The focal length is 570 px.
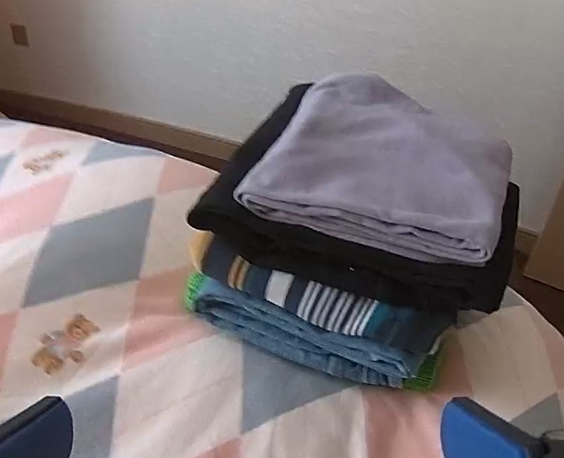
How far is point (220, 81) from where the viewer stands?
1.650 metres

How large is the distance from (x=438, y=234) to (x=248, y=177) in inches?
6.73

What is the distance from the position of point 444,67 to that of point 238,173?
1005mm

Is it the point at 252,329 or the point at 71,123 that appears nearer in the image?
the point at 252,329

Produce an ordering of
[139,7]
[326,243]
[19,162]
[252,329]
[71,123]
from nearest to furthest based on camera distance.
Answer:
1. [326,243]
2. [252,329]
3. [19,162]
4. [139,7]
5. [71,123]

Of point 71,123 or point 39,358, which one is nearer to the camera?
point 39,358

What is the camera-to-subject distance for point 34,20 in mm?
1756

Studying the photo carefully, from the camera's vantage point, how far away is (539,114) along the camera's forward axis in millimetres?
1309

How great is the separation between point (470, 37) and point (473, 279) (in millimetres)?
1028

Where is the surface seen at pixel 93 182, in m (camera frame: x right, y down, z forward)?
(-0.259, -0.066, 0.752)

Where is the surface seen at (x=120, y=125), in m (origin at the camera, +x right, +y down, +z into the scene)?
(-0.559, -0.365, 1.905)

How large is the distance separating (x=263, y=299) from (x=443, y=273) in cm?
17.4

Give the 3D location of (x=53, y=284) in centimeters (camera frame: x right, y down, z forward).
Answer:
(-25.6, 6.0, 60.1)

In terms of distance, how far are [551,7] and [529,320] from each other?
2.848 feet

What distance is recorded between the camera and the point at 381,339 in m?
0.486

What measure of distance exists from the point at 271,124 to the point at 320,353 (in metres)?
0.241

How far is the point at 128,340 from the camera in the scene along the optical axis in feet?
1.876

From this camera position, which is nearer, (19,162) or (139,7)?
(19,162)

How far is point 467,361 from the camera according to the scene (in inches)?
22.52

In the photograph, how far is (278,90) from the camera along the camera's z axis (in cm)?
159.1

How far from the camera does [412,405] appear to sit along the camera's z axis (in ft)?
1.752

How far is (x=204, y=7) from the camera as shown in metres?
1.508

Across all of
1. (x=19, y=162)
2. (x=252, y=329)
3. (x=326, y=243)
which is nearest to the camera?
(x=326, y=243)
